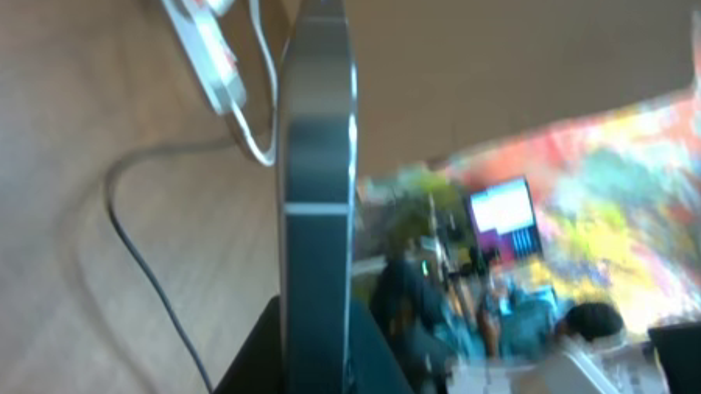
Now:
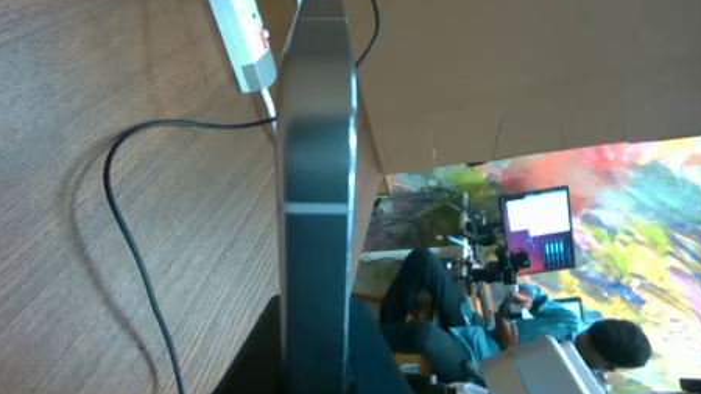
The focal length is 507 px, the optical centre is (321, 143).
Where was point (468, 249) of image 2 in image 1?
[441, 255]
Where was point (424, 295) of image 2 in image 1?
[405, 301]
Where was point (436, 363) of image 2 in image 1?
[424, 365]
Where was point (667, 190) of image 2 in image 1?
[617, 174]
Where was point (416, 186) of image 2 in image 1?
[383, 198]
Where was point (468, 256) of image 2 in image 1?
[442, 261]
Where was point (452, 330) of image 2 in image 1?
[436, 335]
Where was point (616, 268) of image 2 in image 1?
[581, 255]
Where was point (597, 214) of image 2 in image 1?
[557, 204]
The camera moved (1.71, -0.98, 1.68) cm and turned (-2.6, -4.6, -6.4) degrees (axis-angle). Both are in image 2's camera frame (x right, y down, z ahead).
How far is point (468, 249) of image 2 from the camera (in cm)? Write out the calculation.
Match in image 1: (441, 255)
Lens distortion: small
Without the rotation = (441, 255) rotated by (2.6, 4.6, 6.4) degrees = (471, 248)
Shift in x = 471 - 468 = 3 px, too small to triangulate
Depth by eye ~ 218.5 cm
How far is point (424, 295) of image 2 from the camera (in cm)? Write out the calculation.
Match in image 1: (405, 301)
Lens distortion: small
Without the rotation = (405, 301) rotated by (2.6, 4.6, 6.4) degrees = (429, 289)
Shift in y = 289 - 295 = -6 px, too small to triangulate
Depth by eye ~ 173.7 cm
